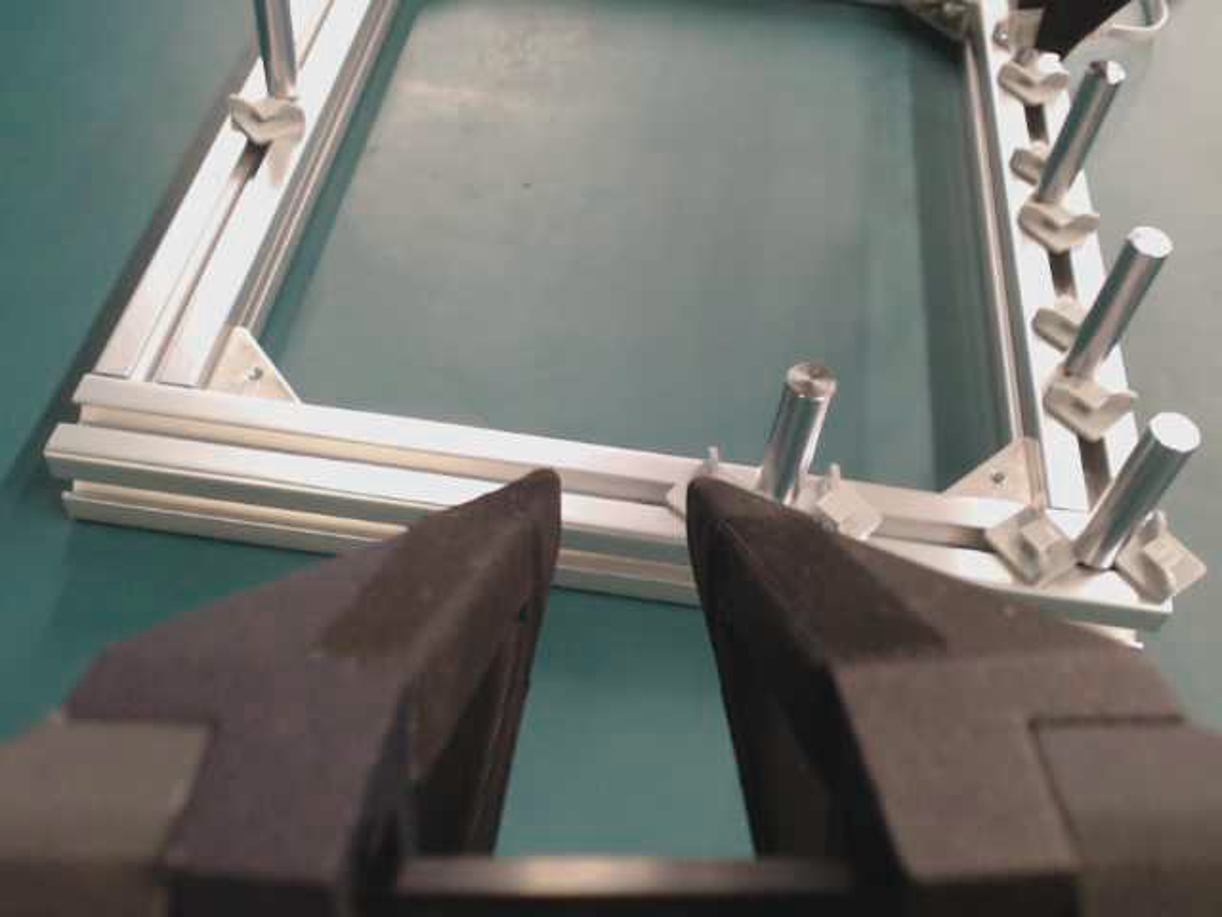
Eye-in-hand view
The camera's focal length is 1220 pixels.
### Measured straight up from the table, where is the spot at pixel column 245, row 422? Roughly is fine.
About 3 cm

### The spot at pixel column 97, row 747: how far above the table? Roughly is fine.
About 23 cm

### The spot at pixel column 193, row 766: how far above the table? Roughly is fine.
About 23 cm

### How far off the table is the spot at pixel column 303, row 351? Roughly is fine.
About 0 cm

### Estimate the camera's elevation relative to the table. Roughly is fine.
About 29 cm

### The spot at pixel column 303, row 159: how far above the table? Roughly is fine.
About 2 cm

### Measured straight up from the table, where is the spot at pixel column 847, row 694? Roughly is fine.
About 23 cm

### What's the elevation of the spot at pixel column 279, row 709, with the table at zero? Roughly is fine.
About 23 cm

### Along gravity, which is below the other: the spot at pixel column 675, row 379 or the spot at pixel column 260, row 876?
The spot at pixel column 675, row 379

